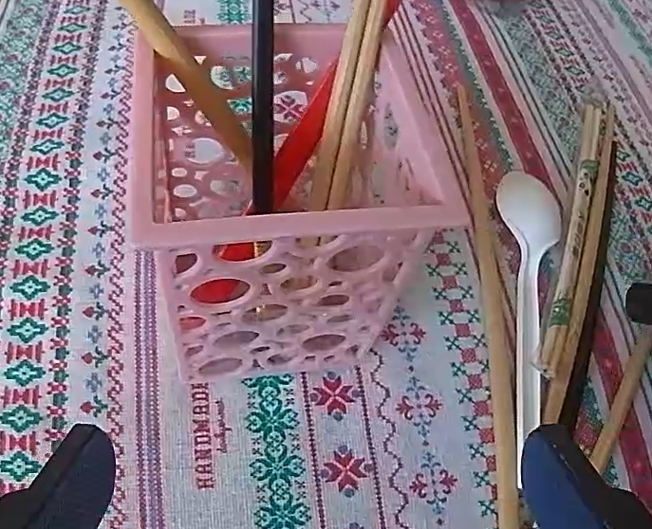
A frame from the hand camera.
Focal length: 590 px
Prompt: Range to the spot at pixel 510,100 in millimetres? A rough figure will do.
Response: Estimated at 314 millimetres.

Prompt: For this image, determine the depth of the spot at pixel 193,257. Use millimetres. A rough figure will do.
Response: The spot at pixel 193,257 sits about 138 millimetres away.

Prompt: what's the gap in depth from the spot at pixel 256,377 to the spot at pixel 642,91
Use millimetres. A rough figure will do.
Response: 142 millimetres behind.

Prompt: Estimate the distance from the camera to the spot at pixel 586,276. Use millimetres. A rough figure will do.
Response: It's 250 millimetres away.

